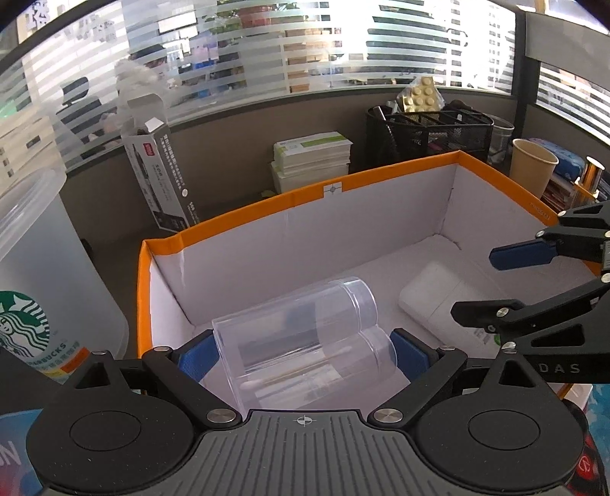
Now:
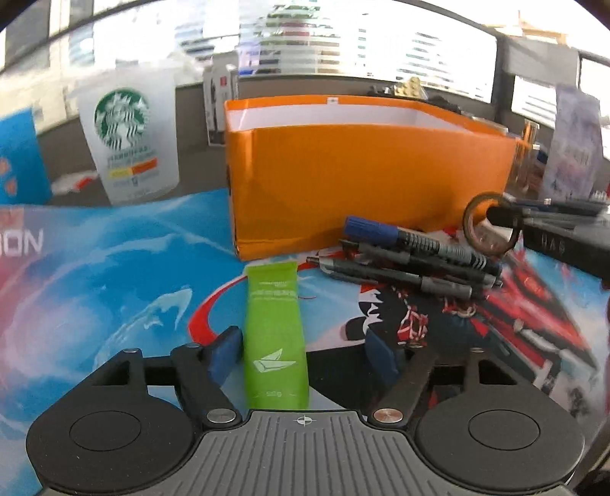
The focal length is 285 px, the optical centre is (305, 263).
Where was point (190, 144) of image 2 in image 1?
[135, 229]
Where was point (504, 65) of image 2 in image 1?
[525, 49]
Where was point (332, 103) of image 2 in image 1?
[333, 193]
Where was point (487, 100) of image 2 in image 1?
[507, 92]
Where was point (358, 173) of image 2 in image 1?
out of view
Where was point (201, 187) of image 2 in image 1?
hidden
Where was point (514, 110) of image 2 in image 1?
[539, 104]
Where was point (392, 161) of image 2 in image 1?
hidden
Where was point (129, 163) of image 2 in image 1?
[53, 365]
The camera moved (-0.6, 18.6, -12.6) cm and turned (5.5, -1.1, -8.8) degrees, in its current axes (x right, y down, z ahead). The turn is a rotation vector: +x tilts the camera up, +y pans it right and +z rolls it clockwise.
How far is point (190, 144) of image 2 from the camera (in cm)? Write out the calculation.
Same point in image 1: (135, 229)
Lens distortion: too large to triangulate
Depth by eye: about 50.1 cm
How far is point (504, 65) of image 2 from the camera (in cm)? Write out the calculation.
Same point in image 1: (525, 49)
Lens distortion: too large to triangulate
Depth by eye: about 47.9 cm
